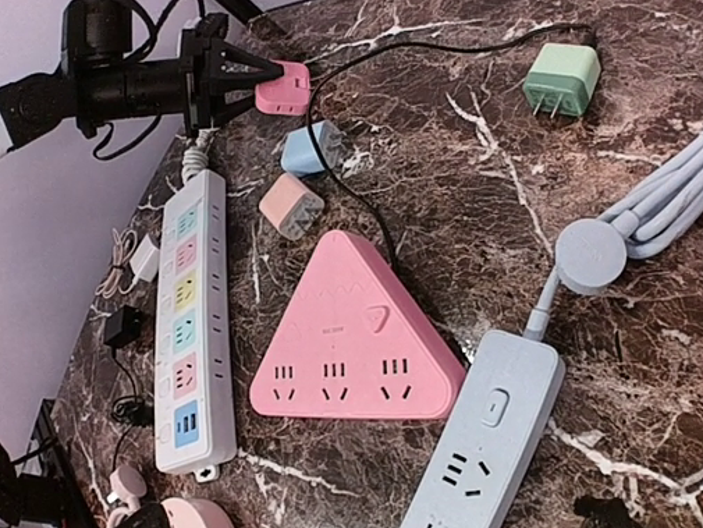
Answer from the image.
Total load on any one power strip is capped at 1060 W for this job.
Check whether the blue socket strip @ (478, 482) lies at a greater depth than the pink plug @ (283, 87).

No

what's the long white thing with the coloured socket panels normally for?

It's for powering several electrical devices from one wall outlet.

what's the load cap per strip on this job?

The cap is 1060 W per power strip.

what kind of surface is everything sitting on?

dark brown marble-patterned surface

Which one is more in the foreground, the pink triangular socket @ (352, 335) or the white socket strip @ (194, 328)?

pink triangular socket

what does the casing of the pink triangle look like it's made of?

hard plastic

